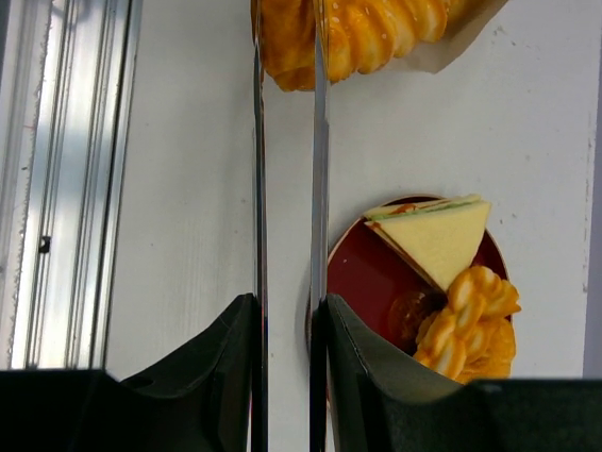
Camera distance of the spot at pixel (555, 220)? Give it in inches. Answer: 25.1 in.
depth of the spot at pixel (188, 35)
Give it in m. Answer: 0.407 m.
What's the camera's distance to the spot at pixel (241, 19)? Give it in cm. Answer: 43.1 cm.
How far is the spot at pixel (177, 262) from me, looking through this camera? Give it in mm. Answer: 395 mm.
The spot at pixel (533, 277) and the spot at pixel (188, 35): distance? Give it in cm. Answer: 55.8 cm.
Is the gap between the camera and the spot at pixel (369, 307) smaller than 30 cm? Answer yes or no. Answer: No.
